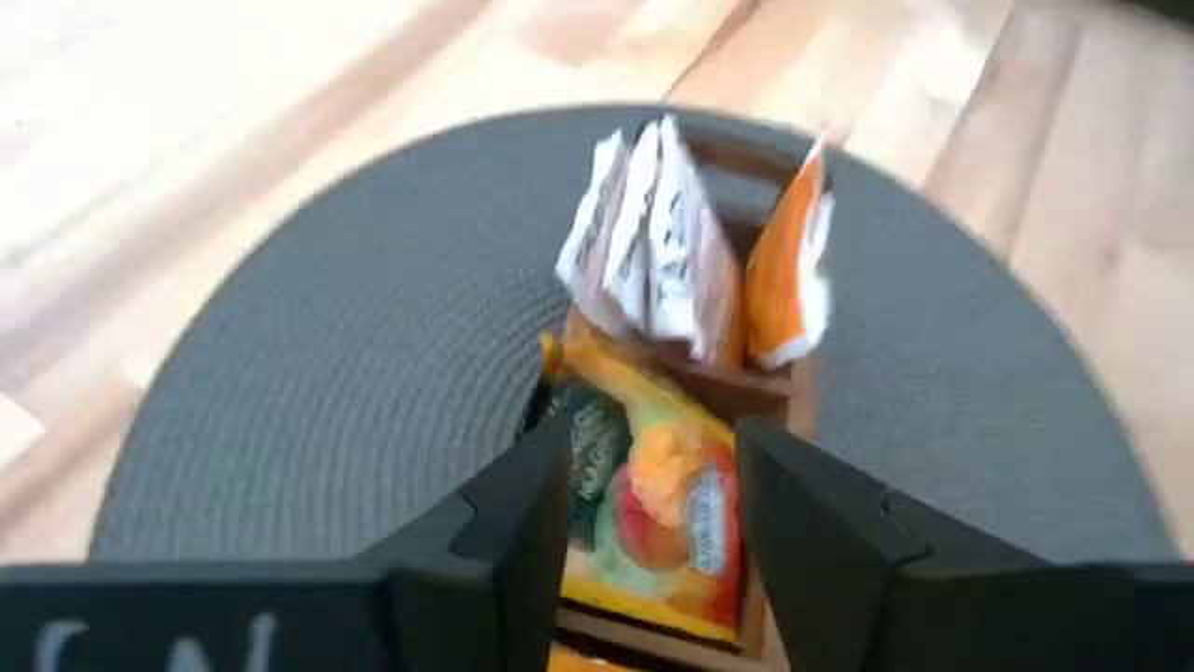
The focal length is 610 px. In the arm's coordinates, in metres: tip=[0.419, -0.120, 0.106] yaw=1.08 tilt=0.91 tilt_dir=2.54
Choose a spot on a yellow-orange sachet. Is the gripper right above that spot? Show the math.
Yellow-orange sachet: at (653, 532)
Spot straight below the gripper: (615, 522)
Error right in the picture: about 0.012 m
Error up in the picture: about -0.001 m
Picture right, in the arm's axes = (cos(yaw), sin(yaw)) = (cos(1.08), sin(1.08)) = (0.471, 0.882)
Picture up, in the arm's axes = (-sin(yaw), cos(yaw)) = (-0.882, 0.471)
Move = error right * picture right + error up * picture up = 0.012 * (0.471, 0.882) + (-0.001) * (-0.882, 0.471) = (0.007, 0.010) m
New position = tip + move = (0.419, -0.120) + (0.007, 0.010) = (0.426, -0.110) m
Distance to move = sqrt(0.007^2 + 0.010^2) = 0.012 m
Lined up (within 0.02 m)? 0.012 < 0.02, so yes
